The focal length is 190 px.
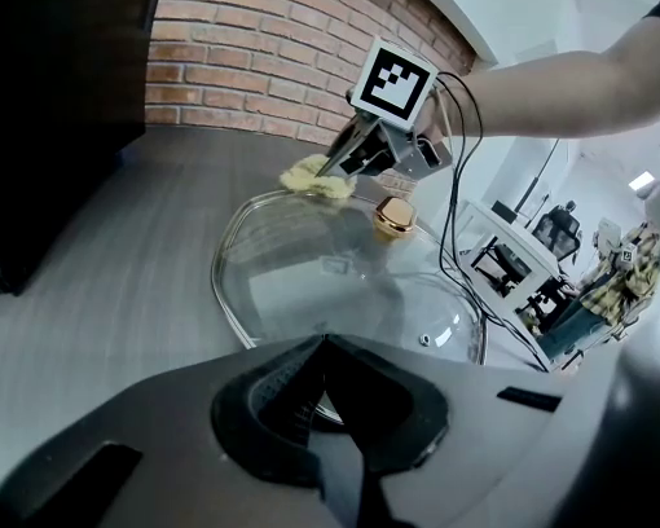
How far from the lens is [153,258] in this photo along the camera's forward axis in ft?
0.42

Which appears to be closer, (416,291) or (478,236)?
(416,291)

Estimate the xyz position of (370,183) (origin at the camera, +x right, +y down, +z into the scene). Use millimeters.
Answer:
(101, -196, 446)

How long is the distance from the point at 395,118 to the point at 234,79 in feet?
1.75

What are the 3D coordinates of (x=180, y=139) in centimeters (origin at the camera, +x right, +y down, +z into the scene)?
(-33.8, -27.3, 31.6)

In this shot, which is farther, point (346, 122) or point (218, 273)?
point (346, 122)

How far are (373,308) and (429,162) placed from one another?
0.19 metres

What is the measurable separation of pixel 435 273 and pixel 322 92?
628 millimetres

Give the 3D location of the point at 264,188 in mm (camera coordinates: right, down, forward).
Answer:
(-97, -111, 265)

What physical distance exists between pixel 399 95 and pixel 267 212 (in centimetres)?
18.7

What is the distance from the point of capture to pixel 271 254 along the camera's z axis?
7.02 inches

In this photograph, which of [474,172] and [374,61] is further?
[474,172]

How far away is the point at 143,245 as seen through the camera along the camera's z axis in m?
0.13

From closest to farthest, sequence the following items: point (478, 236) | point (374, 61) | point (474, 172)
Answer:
point (374, 61) < point (474, 172) < point (478, 236)

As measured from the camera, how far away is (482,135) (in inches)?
6.96

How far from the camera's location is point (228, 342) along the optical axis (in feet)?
0.37

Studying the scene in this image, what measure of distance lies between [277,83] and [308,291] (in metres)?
0.62

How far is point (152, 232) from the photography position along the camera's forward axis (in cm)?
14.4

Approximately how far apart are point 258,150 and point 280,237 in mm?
311

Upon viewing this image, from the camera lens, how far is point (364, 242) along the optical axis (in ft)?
0.79

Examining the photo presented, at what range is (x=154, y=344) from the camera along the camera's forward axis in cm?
9.2

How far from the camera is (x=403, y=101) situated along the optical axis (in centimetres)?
13.5

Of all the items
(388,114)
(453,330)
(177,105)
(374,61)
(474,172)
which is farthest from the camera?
(474,172)
